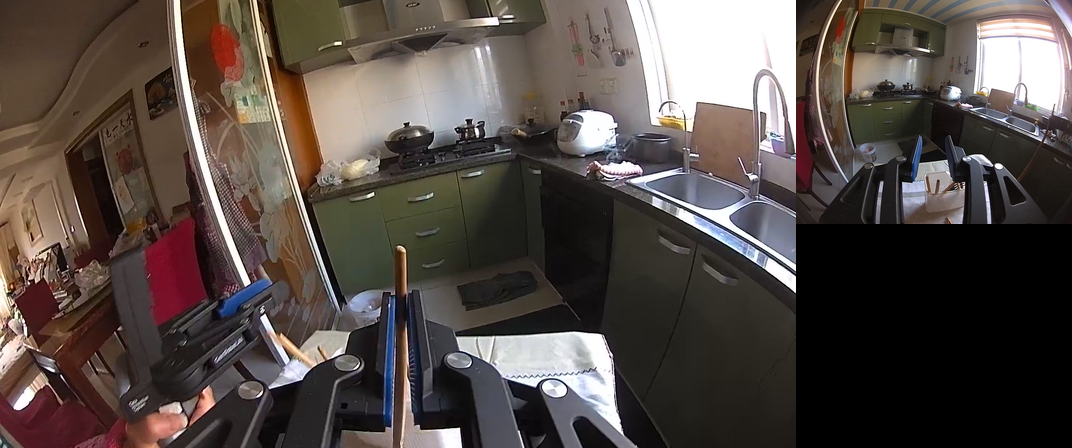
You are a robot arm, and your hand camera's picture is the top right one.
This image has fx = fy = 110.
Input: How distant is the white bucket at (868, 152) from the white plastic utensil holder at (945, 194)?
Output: That's roughly 1.299 m.
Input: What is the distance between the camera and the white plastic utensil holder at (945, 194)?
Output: It's 0.166 m away.
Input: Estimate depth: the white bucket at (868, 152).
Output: It's roughly 1.098 m from the lens.
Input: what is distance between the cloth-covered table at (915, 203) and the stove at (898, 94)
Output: Just about 1.661 m.
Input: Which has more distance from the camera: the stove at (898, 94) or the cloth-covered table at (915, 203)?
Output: The stove sits farther back.
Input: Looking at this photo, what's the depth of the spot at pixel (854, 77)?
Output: It's roughly 1.451 m from the lens.
